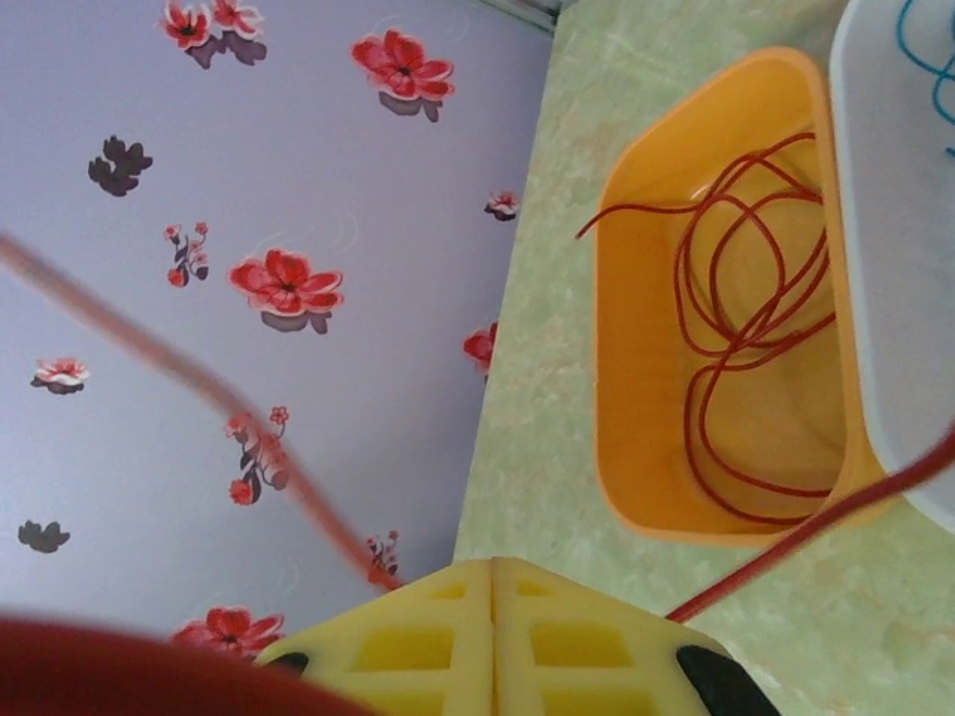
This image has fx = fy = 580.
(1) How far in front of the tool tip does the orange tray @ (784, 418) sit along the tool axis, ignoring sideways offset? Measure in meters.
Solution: 0.201 m
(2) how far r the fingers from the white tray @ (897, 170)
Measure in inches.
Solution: 10.2 in
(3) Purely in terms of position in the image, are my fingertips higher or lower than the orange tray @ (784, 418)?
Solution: lower
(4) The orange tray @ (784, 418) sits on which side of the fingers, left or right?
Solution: right
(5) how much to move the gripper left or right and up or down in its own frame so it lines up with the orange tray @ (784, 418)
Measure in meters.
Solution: 0.161 m to the right / 0.088 m down
